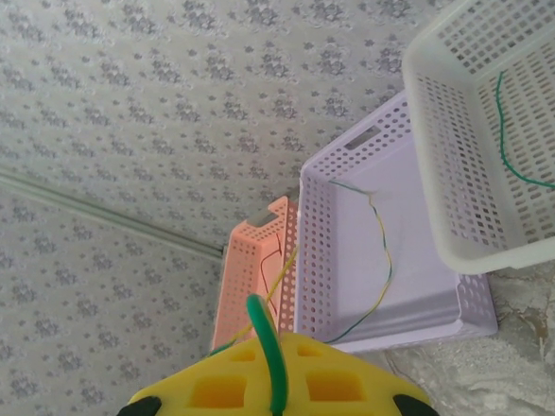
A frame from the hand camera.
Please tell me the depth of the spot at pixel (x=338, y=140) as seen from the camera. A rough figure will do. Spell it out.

Sixty-one centimetres

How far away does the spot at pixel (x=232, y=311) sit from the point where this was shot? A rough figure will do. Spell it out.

Seventy-five centimetres

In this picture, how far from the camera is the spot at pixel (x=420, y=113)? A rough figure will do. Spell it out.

Forty-five centimetres

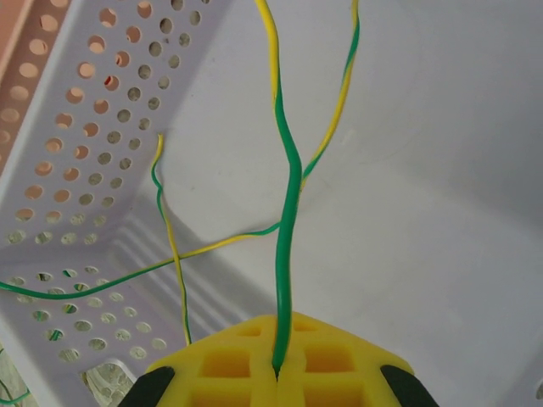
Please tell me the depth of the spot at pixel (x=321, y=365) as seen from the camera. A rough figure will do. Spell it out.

Seven centimetres

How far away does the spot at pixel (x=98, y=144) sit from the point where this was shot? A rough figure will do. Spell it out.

Twenty centimetres

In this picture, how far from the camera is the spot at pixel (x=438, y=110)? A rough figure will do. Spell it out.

Sixteen centimetres

